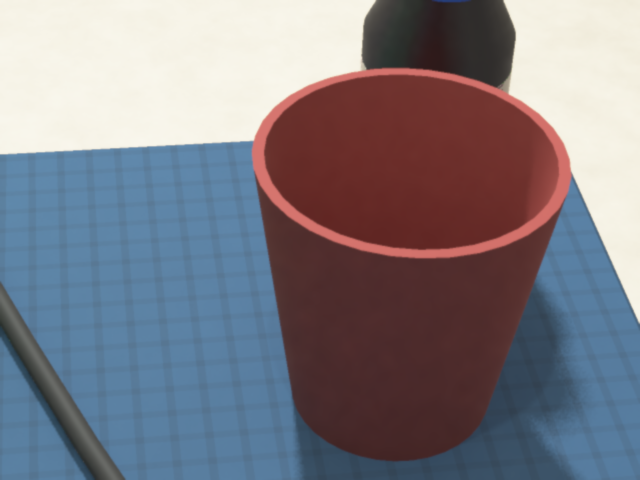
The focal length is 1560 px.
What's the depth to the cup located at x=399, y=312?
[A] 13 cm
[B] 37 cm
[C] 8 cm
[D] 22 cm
[B]
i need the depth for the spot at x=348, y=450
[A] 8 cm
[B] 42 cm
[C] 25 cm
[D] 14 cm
[B]
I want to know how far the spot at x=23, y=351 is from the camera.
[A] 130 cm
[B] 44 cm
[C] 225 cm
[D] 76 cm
[B]
